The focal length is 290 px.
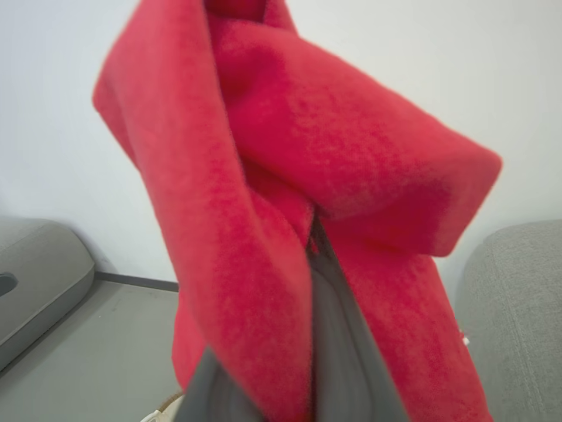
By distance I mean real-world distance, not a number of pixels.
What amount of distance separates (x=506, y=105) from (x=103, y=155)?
84.1 cm

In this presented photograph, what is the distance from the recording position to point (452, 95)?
38.1 cm

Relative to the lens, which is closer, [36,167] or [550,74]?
[550,74]

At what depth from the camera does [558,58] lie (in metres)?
0.32

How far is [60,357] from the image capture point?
0.84 m

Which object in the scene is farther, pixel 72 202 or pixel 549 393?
pixel 72 202

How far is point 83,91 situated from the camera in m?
0.65

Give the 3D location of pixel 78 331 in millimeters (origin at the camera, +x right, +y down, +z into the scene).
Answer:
(-668, 398, 934)

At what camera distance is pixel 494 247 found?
401 millimetres

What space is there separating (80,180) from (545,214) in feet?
3.50

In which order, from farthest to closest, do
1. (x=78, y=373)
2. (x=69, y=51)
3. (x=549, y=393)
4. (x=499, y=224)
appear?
(x=78, y=373) > (x=69, y=51) > (x=499, y=224) > (x=549, y=393)

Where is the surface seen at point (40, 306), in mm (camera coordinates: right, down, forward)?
(-720, 285, 838)

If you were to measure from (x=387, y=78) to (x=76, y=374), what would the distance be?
102.9 centimetres

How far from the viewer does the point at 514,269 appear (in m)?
0.34

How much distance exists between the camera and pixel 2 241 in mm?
850

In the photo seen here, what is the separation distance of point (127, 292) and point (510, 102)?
1199 millimetres

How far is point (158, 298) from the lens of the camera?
1000 millimetres

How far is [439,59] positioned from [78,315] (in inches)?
49.96

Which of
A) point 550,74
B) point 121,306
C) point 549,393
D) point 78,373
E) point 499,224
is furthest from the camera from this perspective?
point 121,306

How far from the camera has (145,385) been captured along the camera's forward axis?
2.290ft

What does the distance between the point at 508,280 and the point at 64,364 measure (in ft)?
3.56

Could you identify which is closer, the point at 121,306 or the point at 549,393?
the point at 549,393

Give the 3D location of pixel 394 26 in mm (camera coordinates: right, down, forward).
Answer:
(146, -235, 365)
